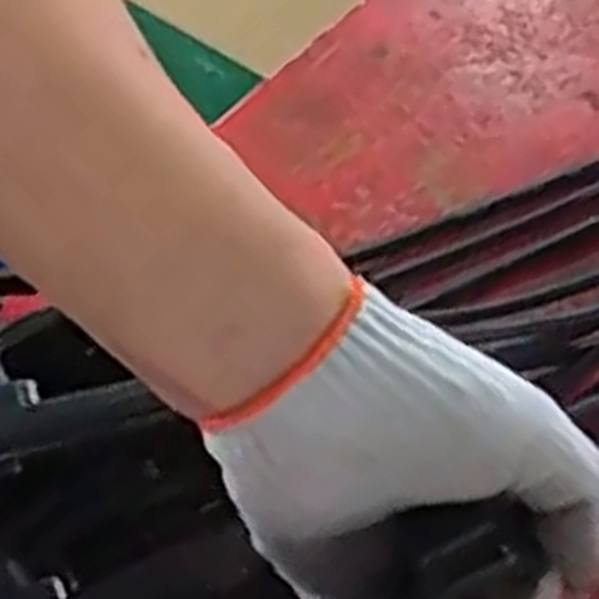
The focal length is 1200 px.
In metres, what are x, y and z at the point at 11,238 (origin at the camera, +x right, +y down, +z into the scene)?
(-0.084, -0.019, 0.371)

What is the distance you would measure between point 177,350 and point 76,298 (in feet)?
0.112

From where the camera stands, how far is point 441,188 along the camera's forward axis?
697mm

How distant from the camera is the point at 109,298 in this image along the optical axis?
0.369m

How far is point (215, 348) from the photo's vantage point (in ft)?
1.215

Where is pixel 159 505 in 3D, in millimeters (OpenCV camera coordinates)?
(-57, 85, 535)

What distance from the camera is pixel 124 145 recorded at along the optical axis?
0.358 metres

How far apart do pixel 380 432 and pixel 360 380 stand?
0.66 inches

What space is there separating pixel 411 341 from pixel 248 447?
0.060m

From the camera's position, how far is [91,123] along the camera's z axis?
355 mm

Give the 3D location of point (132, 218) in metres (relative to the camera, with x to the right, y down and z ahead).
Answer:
(-0.048, -0.024, 0.360)

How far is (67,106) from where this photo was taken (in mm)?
353

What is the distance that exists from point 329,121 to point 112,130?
38.1cm

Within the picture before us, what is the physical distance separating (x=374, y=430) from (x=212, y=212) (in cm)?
8.2

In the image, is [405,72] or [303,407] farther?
[405,72]

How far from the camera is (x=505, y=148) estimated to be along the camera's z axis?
0.709 metres

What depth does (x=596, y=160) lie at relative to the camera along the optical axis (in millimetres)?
693

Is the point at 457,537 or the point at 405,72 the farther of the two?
the point at 405,72

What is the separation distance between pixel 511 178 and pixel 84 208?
0.386 metres

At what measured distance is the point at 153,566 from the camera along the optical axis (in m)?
0.509
